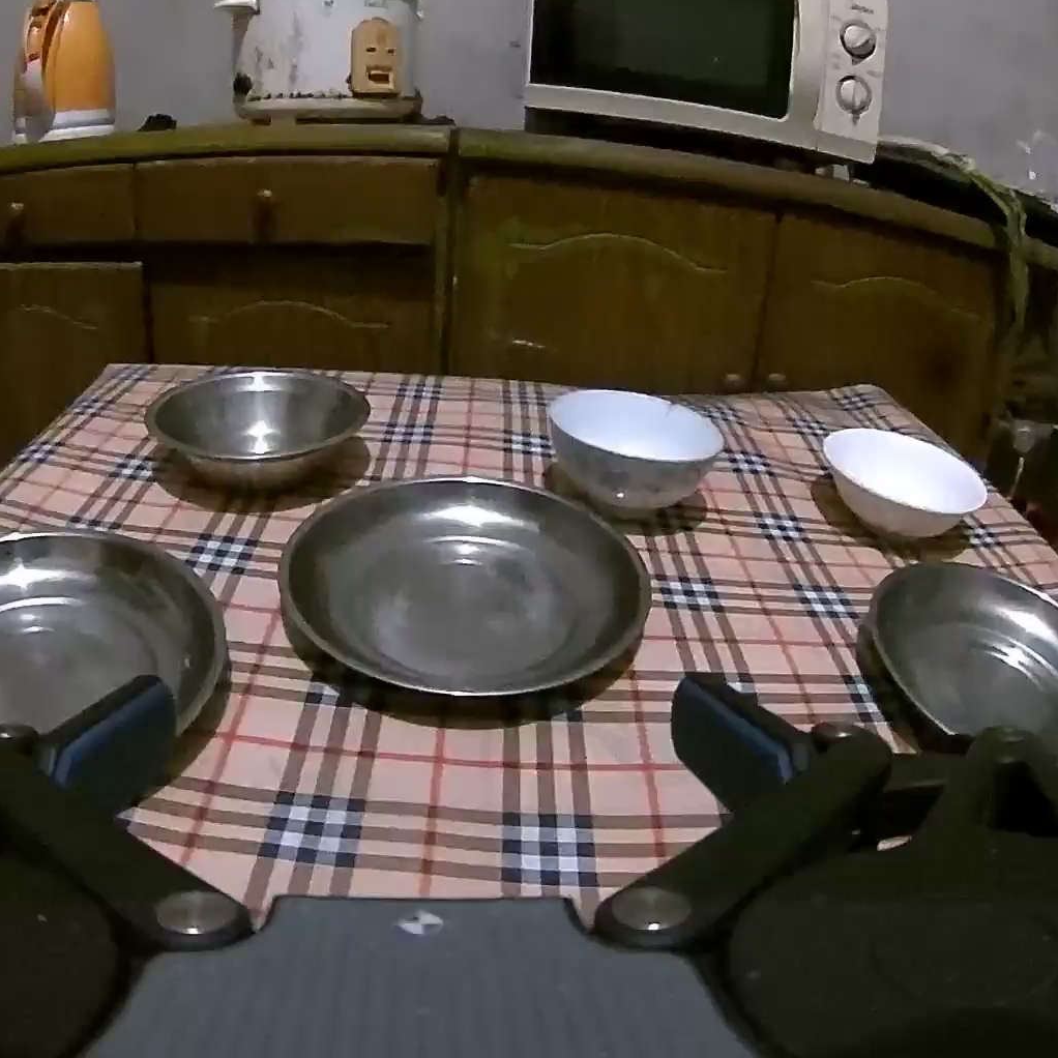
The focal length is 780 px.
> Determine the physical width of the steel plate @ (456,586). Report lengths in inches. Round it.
8 in
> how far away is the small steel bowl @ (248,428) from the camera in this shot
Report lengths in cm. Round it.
60 cm
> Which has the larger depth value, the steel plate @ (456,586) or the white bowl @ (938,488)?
the white bowl
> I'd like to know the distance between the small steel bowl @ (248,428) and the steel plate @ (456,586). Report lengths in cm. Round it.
23 cm
